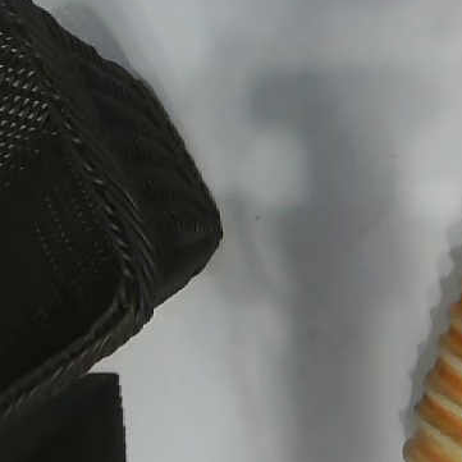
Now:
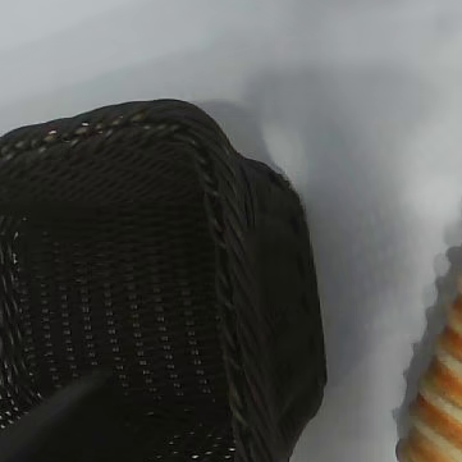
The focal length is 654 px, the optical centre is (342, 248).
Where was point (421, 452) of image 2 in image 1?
[428, 452]
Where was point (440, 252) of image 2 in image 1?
[444, 252]
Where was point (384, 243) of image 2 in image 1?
[387, 244]
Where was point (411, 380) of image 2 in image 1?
[417, 381]
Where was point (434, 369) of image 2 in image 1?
[439, 369]
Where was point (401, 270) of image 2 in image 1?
[404, 270]
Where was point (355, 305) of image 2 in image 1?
[359, 306]
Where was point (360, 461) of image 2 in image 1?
out of view
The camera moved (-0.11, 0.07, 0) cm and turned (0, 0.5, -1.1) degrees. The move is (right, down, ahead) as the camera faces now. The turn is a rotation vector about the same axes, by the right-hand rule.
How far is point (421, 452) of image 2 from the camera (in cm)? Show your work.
Match in image 1: (428, 452)
Lens distortion: small
Corrected for the turn = (428, 452) rotated by (0, -0.5, 1.1) degrees = (418, 453)
Shift in x = 418 - 421 = -3 px, too small to triangulate
Depth by eye ≈ 28.0 cm
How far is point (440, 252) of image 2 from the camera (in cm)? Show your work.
Match in image 1: (444, 252)
Lens distortion: small
Corrected for the turn = (444, 252) rotated by (0, -0.5, 1.1) degrees = (438, 254)
Shift in x = 438 - 440 = -2 px, too small to triangulate
Depth by eye ≈ 31.4 cm
